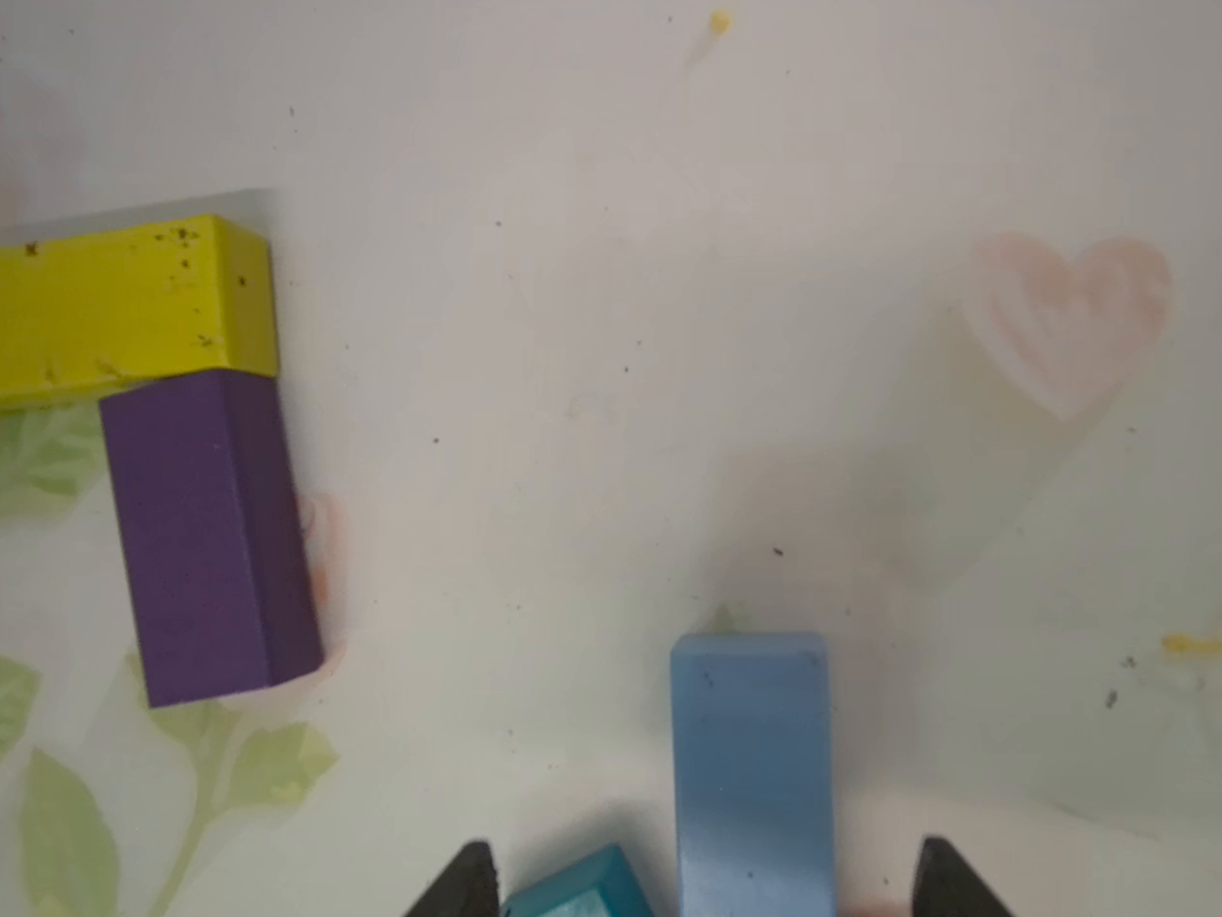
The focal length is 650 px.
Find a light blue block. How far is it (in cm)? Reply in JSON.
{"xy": [750, 686], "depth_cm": 12.0}
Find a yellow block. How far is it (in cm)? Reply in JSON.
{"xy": [45, 322], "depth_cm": 13.5}
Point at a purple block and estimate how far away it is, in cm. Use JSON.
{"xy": [219, 580], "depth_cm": 13.1}
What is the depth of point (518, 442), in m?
0.14
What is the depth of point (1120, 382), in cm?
12.3
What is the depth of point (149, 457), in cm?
13.2
